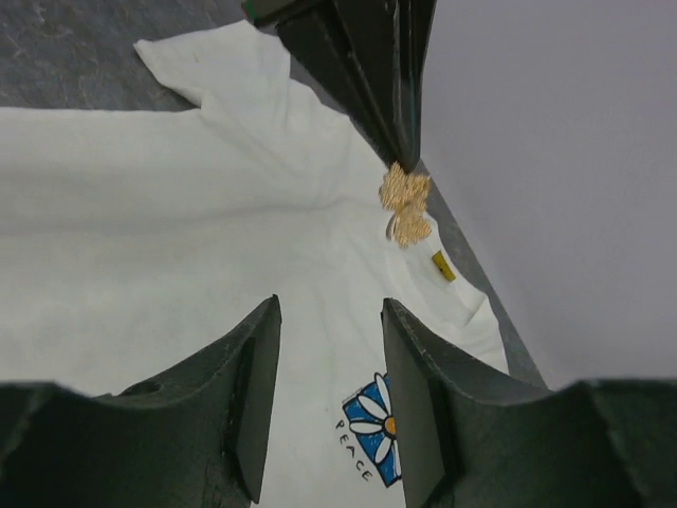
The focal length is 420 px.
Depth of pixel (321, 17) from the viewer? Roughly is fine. 15 cm
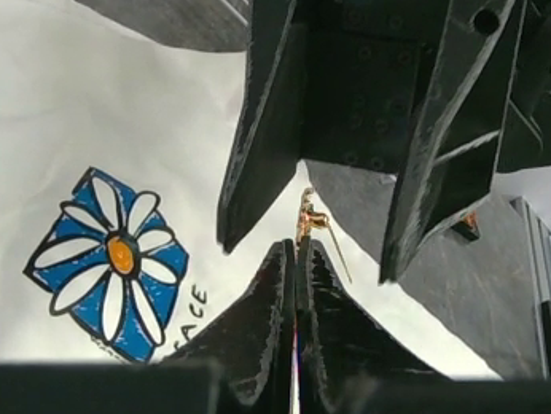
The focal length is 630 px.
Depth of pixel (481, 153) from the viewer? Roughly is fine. 21 cm
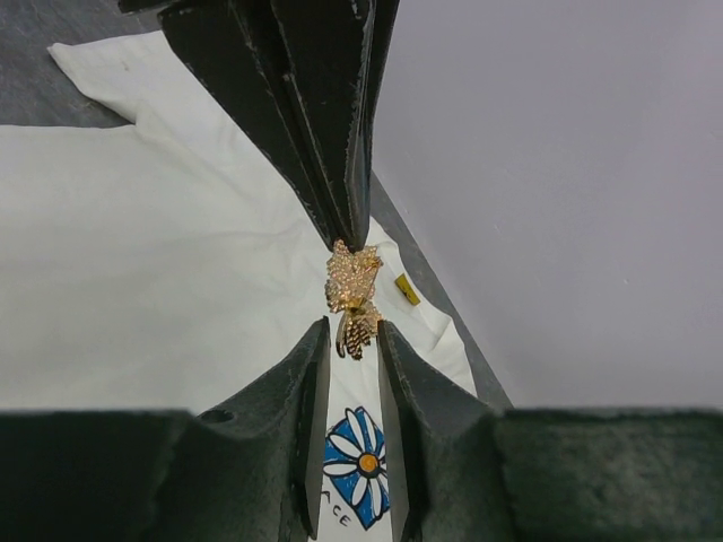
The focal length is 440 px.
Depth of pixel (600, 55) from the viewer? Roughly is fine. 51 cm
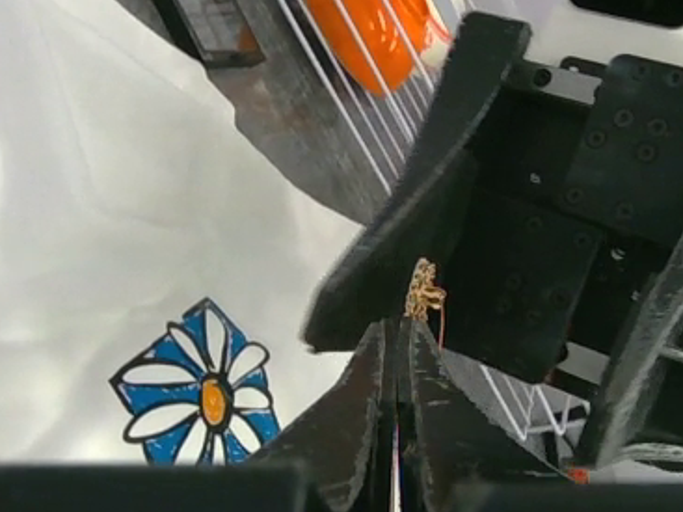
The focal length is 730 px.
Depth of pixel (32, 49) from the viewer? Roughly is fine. 26 cm
